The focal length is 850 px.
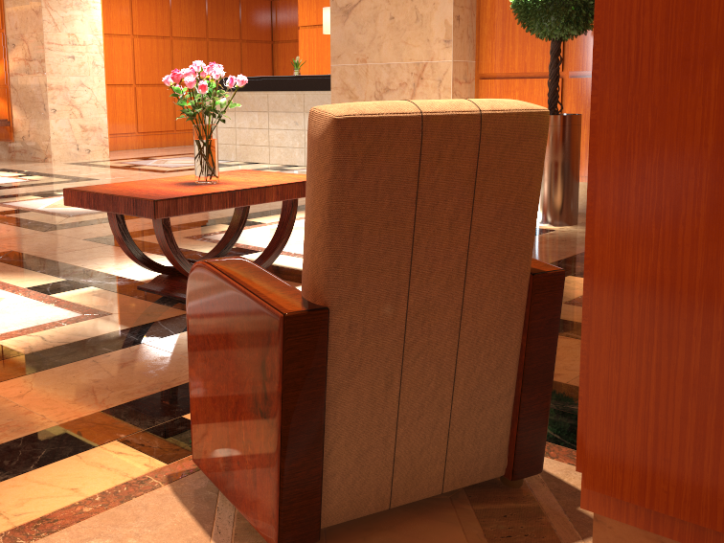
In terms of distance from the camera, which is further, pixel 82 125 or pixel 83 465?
pixel 82 125

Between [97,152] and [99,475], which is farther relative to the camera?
[97,152]

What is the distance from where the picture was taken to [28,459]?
2.31m

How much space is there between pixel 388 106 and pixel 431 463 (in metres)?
0.83

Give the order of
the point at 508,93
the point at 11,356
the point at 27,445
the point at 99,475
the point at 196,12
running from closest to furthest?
the point at 99,475, the point at 27,445, the point at 11,356, the point at 508,93, the point at 196,12

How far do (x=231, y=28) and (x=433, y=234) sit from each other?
14440mm

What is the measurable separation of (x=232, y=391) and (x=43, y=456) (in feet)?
2.53

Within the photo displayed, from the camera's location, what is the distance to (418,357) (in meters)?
1.84

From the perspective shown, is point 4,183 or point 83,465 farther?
point 4,183

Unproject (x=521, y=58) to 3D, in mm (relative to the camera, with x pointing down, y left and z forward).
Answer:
(-1705, -1277, 6795)

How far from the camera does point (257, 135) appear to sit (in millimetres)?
11244

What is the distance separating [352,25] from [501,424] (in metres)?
5.97

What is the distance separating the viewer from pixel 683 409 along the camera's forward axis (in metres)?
1.23

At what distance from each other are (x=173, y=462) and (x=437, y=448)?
77 cm

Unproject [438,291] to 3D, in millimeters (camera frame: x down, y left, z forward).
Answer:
(42, -161, 1809)

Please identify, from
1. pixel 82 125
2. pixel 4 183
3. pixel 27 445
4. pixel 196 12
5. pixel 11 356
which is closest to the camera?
pixel 27 445

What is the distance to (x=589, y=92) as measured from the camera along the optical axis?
648cm

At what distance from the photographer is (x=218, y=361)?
1.95m

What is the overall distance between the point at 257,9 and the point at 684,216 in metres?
15.5

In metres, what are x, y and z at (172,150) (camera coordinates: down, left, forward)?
(-1.98, 3.11, 13.77)

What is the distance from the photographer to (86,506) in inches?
81.0

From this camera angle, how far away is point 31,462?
90.3 inches

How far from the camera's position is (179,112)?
14657 mm
